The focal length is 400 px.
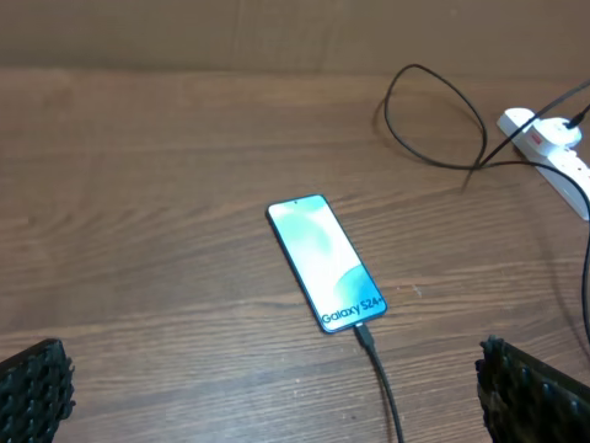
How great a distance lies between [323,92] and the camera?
623 mm

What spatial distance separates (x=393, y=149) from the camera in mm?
578

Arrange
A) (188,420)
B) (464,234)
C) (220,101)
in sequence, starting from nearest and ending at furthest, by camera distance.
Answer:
(188,420)
(464,234)
(220,101)

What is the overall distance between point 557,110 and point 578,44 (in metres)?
0.132

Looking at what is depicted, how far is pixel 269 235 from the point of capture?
442mm

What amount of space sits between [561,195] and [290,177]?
399mm

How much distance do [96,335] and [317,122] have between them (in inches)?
15.66

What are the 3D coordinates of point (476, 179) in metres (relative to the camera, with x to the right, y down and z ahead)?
(0.254, -0.060, 0.581)

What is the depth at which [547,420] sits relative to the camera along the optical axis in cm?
7.4

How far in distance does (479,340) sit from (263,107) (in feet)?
1.306

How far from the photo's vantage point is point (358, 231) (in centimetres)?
47.5

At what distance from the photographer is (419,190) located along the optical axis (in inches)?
21.29

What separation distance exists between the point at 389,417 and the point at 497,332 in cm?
16.2

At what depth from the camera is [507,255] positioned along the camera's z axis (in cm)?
50.6

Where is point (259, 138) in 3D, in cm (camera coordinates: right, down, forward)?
(-4.7, -11.1, 53.1)

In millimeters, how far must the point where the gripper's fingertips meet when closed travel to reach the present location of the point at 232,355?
279

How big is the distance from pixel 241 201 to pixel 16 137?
27.5cm

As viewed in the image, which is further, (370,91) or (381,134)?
(370,91)

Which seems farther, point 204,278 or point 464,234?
point 464,234

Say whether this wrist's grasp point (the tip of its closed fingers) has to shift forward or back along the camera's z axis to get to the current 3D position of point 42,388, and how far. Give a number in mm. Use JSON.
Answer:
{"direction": "back", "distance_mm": 17}

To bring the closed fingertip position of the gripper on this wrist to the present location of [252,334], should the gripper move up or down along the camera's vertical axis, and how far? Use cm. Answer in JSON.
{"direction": "down", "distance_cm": 7.1}

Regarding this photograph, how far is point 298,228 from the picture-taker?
0.446 meters

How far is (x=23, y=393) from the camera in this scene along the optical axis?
7.2cm

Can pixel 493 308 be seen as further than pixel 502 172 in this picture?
No

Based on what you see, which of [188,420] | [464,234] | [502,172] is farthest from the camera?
[502,172]

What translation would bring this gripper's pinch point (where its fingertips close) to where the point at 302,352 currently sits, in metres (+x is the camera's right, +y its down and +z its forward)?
(0.015, 0.088, 0.279)

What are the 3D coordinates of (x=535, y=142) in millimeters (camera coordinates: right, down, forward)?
(347, -115, 602)
